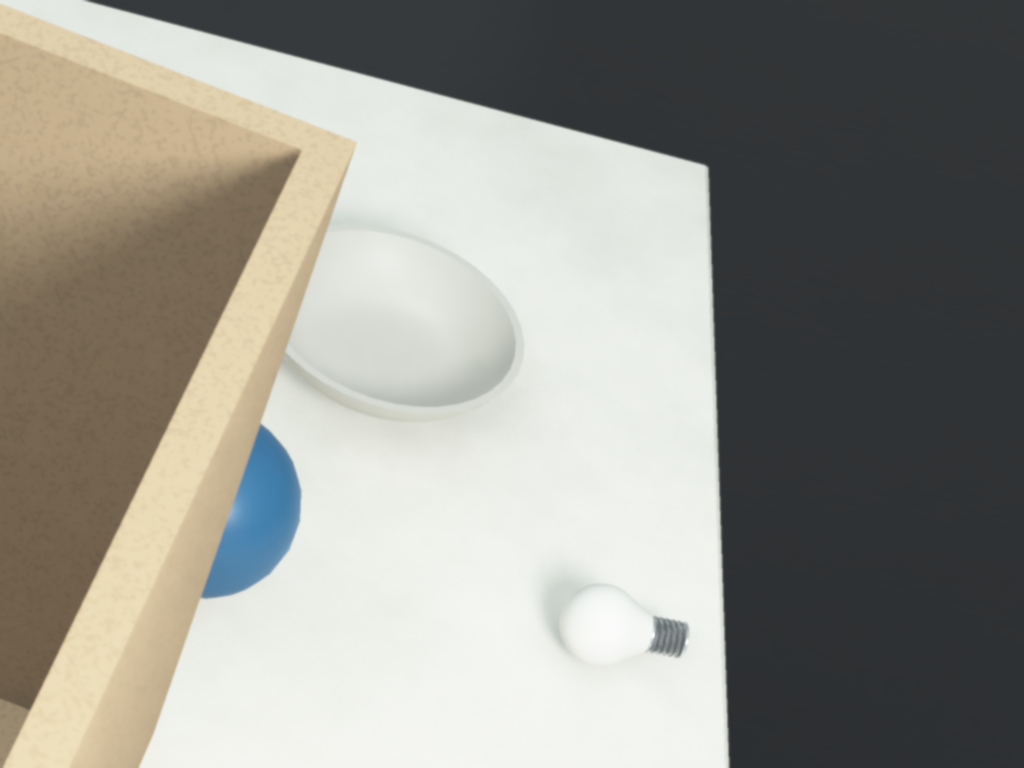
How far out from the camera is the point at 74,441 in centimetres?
81.7

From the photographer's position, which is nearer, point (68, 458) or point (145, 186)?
point (145, 186)

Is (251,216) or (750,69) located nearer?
(251,216)

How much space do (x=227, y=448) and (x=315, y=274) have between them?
0.345m

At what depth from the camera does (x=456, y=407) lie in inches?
39.42

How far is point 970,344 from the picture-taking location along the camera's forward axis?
2384 mm

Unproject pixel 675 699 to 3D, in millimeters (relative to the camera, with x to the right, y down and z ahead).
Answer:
(50, 97, 967)

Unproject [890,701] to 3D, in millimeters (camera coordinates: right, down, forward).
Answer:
(249, 209, 2068)

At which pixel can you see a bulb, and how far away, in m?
[616, 627], 0.951 m

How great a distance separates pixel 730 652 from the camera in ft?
6.745

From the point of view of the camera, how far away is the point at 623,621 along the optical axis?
0.952 meters

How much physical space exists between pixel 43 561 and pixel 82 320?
0.085 m

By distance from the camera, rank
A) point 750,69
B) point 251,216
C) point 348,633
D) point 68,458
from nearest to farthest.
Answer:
point 251,216 → point 68,458 → point 348,633 → point 750,69

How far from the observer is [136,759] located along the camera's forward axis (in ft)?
2.779

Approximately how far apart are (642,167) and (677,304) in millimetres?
76

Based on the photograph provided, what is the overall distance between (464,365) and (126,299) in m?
0.271

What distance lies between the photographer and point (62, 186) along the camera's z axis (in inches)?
30.19

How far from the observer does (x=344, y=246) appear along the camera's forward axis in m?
1.052
